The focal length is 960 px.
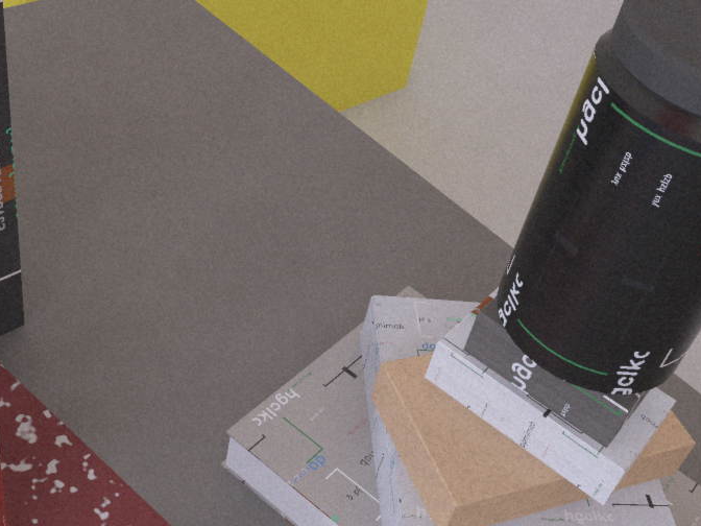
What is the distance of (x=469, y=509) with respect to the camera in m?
0.409

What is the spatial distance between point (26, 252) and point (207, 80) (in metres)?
0.233

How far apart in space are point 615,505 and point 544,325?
12.5 cm

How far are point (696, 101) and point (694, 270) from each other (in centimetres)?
6.7

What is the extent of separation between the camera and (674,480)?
0.513 meters

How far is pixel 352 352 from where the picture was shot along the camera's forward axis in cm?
53.8

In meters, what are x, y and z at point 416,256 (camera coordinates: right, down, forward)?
(0.045, -0.005, 0.652)

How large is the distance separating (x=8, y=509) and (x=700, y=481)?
1.235 feet

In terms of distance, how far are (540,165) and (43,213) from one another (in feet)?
4.561

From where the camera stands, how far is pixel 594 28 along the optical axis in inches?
92.40

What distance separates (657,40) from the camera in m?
0.306

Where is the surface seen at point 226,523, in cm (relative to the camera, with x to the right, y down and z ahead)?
(-6.1, 12.9, 47.9)

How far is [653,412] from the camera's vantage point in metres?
0.425

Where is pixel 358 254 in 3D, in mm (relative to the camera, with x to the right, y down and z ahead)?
(5, -6, 642)

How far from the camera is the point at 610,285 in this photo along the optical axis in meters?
0.349

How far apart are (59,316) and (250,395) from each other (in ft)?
0.395

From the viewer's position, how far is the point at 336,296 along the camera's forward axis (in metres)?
0.609

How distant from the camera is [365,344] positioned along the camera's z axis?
20.85 inches
